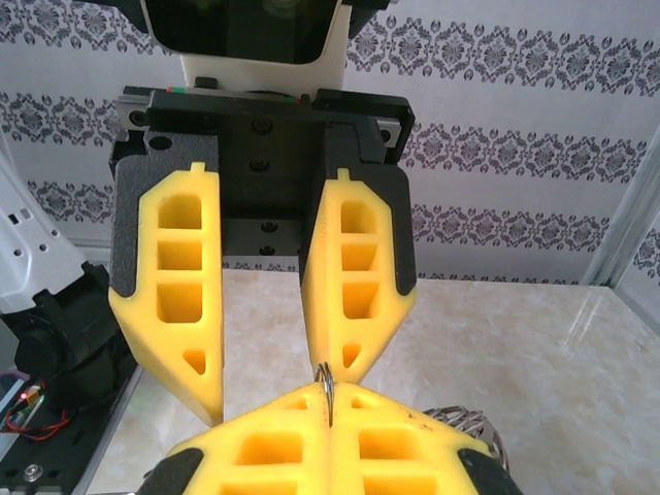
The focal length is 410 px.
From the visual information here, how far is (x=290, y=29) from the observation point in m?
0.10

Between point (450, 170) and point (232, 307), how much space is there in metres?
0.40

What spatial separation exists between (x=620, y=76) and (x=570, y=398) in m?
0.46

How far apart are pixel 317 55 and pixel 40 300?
13.11 inches

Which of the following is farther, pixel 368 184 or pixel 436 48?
pixel 436 48

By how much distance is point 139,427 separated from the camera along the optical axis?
15.95 inches

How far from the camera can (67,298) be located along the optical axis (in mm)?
348

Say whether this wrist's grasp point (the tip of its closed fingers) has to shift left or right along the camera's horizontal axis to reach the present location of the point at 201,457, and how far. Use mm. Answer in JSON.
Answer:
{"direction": "left", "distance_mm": 20}

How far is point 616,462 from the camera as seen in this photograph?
16.25 inches

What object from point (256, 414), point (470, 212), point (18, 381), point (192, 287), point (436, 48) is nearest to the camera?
point (256, 414)

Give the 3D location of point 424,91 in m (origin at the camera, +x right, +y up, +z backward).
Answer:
(0.136, 0.232, -0.583)

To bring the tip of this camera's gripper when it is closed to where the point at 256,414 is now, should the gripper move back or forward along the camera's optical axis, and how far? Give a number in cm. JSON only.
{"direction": "back", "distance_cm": 1.8}

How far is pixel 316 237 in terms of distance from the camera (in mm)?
123

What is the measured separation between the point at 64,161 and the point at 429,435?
2.368 feet

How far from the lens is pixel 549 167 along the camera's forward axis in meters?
0.65

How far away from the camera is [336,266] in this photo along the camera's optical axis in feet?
0.36

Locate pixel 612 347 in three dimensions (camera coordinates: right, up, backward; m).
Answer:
(0.396, -0.134, -0.564)

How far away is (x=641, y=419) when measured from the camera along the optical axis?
46.1cm

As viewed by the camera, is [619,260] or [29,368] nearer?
[29,368]

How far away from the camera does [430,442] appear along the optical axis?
6.5 cm

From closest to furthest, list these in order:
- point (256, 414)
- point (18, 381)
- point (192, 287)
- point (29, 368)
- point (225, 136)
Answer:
point (256, 414) < point (192, 287) < point (225, 136) < point (29, 368) < point (18, 381)

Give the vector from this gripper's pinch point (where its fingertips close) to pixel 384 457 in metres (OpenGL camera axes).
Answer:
(0.009, -0.002, 0.021)

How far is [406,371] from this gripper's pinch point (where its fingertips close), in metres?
0.43

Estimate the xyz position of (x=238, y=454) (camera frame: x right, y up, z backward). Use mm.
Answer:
(-15, -33, -66)

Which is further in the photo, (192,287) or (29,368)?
(29,368)

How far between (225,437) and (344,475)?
2.2cm

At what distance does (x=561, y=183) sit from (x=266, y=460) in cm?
72.4
